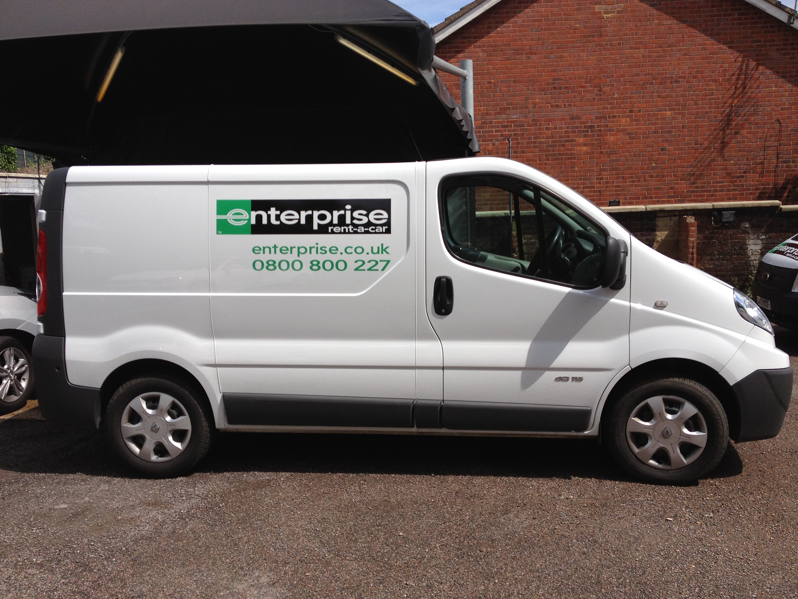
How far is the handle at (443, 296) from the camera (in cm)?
470.9
